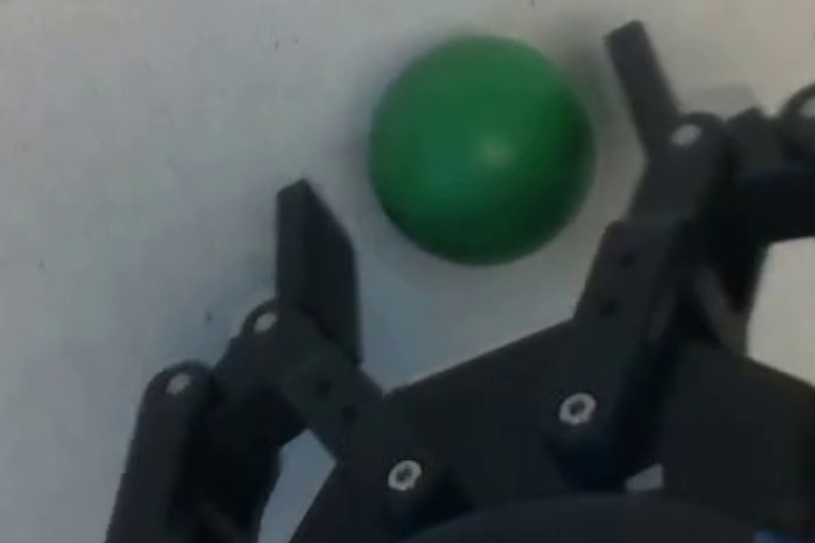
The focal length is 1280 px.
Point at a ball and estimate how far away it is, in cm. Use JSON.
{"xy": [478, 144], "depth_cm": 23.1}
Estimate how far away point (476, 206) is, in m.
0.23
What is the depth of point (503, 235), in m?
0.24
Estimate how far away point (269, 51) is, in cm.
25.9
